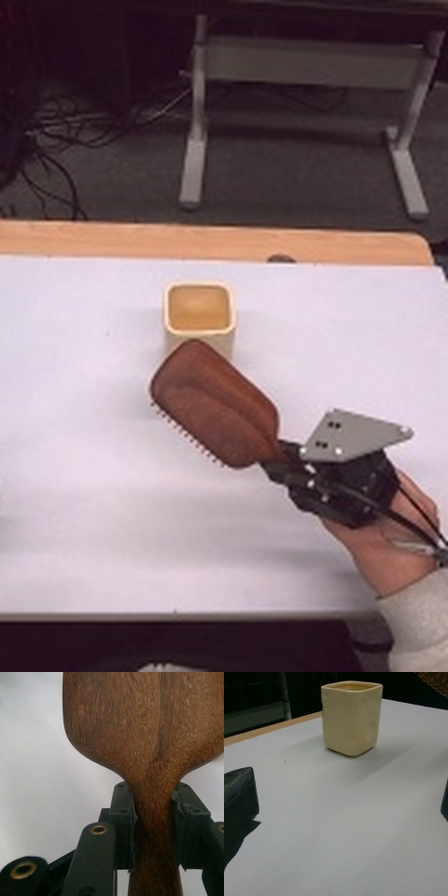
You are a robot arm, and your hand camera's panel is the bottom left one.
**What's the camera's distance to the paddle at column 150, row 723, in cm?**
8.5

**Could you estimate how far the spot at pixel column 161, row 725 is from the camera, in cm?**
8.5

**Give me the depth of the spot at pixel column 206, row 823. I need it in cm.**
7.0

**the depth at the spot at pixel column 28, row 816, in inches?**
7.8

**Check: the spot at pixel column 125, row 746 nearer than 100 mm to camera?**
yes

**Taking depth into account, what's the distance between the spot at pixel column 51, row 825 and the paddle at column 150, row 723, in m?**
0.146

